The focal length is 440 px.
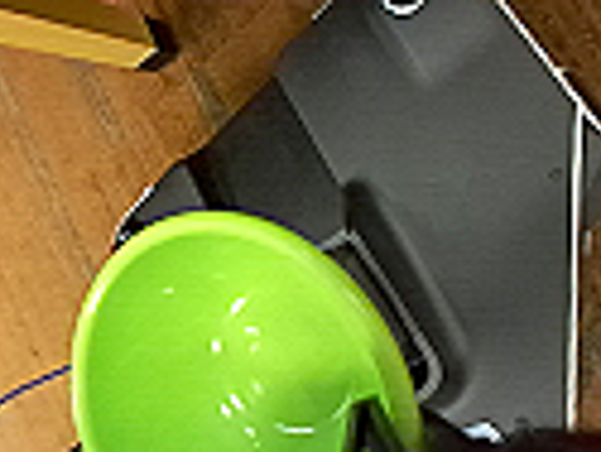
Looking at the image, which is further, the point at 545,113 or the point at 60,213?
the point at 60,213

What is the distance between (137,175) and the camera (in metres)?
1.039

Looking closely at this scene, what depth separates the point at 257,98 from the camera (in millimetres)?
582

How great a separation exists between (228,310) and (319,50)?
38.4 cm

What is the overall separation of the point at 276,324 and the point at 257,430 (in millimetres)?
42

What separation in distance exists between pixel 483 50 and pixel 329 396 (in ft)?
1.150

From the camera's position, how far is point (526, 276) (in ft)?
1.236

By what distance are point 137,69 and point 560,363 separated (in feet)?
3.156

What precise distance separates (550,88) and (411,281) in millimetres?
207

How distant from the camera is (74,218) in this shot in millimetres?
1200

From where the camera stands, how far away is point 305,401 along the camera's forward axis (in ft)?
0.527

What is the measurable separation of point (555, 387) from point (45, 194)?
130.1 cm

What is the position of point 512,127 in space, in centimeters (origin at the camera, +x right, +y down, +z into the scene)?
(18.7, -8.7, 37.5)

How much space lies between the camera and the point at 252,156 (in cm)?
58.0

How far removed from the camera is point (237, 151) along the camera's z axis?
596mm

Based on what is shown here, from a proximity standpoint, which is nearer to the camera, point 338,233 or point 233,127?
point 338,233

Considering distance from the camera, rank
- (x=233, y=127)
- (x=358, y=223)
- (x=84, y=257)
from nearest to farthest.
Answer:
(x=358, y=223) < (x=233, y=127) < (x=84, y=257)

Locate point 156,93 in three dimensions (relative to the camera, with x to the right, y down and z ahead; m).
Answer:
(-0.312, -0.288, 0.959)

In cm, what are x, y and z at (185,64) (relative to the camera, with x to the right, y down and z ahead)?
(-23.6, -33.2, 90.5)

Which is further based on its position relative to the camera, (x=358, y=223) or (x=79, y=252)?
(x=79, y=252)

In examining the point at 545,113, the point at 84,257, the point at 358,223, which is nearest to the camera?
the point at 545,113

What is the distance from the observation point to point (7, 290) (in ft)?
4.771

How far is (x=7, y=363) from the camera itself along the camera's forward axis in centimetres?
153.5
